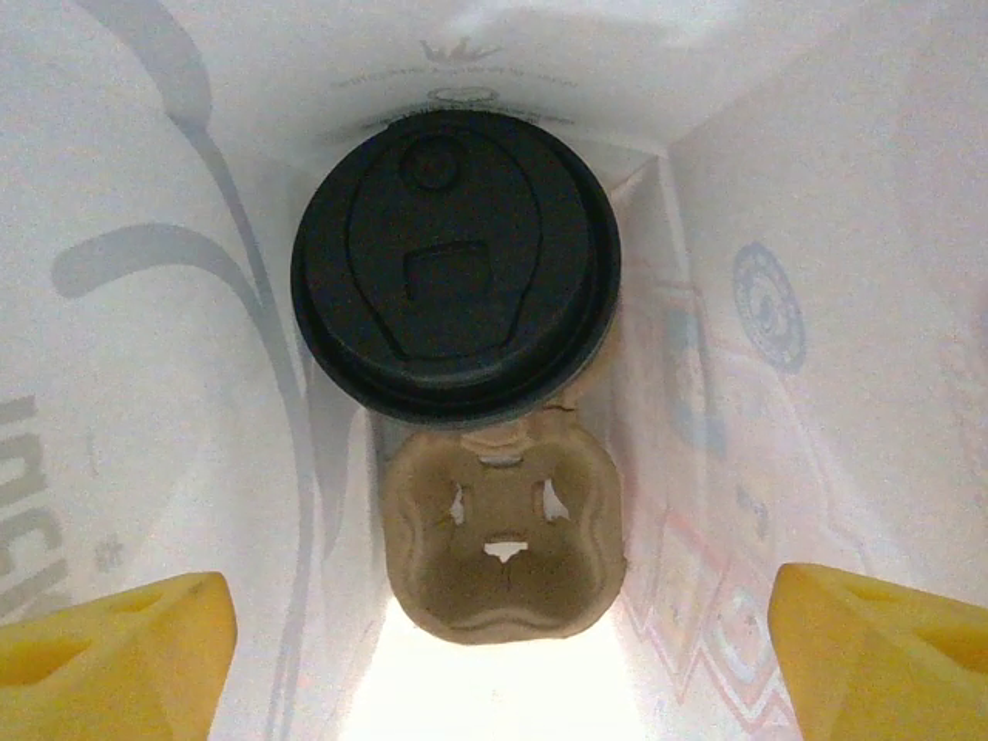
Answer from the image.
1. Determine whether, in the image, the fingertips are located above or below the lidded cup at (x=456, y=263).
below
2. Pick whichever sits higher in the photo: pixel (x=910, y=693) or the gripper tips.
the gripper tips
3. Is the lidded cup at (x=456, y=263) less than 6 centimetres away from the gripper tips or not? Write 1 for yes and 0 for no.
0
